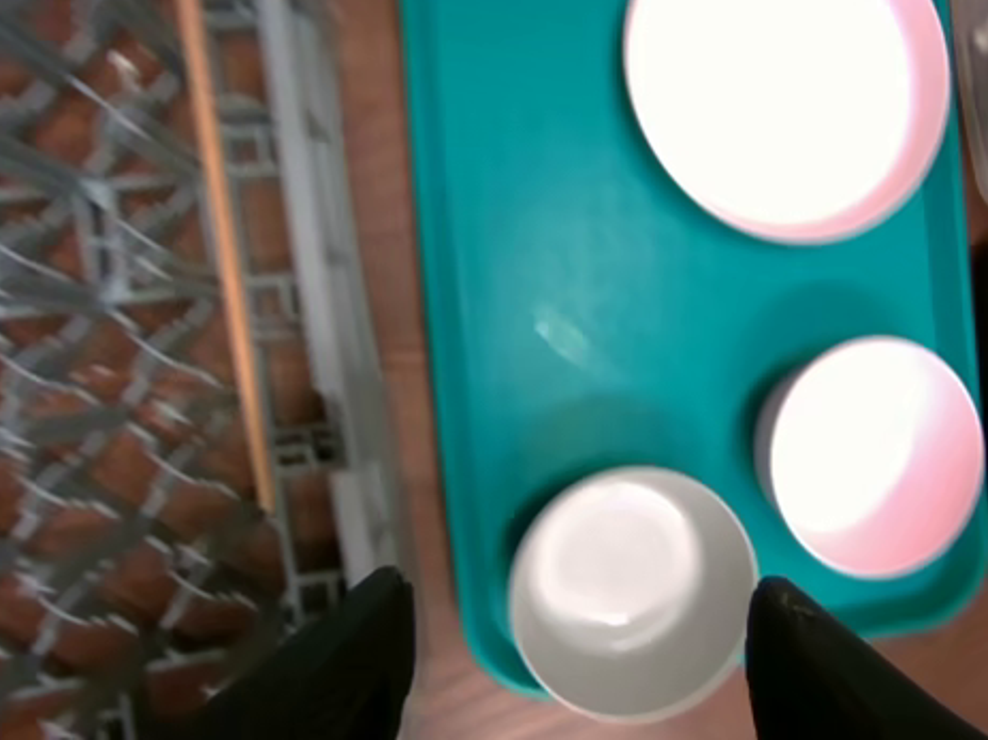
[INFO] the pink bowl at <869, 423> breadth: 4.6 inches
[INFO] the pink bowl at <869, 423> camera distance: 15.2 inches
